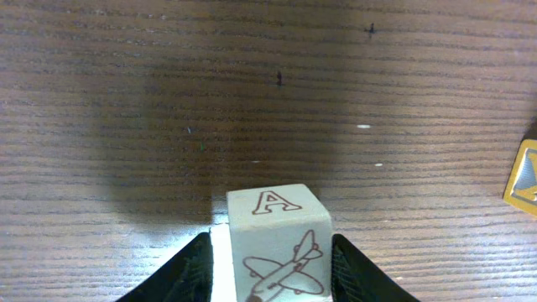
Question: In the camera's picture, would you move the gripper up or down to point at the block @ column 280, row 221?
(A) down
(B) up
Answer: (B)

